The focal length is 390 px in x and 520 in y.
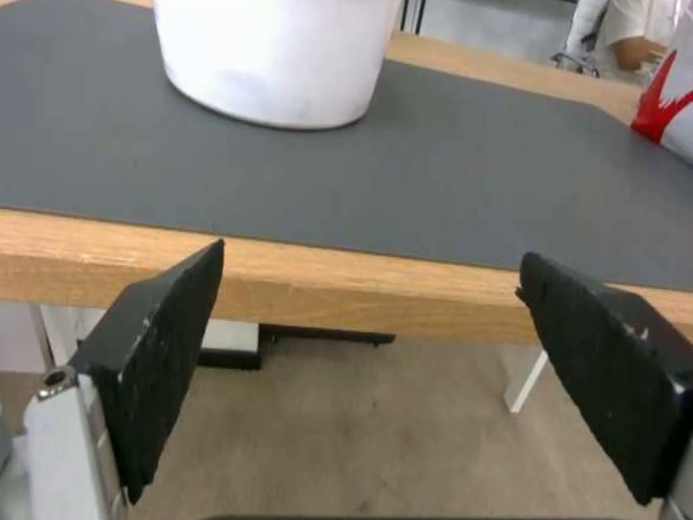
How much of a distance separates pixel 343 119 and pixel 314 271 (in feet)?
0.54

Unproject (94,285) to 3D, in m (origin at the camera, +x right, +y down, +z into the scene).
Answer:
(-0.123, 0.009, 0.186)

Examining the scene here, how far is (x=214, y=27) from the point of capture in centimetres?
27.1

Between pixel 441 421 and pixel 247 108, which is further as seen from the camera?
pixel 441 421

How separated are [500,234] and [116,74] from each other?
1.061 ft

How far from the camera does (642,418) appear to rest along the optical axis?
8.2 centimetres

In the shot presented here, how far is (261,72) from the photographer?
286 millimetres

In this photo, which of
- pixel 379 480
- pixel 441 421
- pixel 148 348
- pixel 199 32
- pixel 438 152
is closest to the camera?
pixel 148 348

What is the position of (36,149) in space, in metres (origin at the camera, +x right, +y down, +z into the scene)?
(-0.185, -0.049, 0.227)

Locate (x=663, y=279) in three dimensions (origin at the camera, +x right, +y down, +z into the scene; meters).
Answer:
(0.228, 0.011, 0.279)

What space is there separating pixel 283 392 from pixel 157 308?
1.09 m

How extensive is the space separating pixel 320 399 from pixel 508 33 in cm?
280.8

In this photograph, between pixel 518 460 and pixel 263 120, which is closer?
pixel 263 120

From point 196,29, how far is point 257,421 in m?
0.91

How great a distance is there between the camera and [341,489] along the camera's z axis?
973mm

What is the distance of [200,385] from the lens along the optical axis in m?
1.09

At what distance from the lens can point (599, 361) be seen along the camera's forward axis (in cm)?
9.4

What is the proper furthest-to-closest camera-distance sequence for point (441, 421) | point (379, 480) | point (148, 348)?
point (441, 421)
point (379, 480)
point (148, 348)

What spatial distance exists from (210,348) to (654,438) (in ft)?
3.85

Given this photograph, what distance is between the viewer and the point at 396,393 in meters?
1.22

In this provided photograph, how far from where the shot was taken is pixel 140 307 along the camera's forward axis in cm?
8.9

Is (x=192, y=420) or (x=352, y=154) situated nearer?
(x=352, y=154)

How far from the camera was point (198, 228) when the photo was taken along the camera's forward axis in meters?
0.21
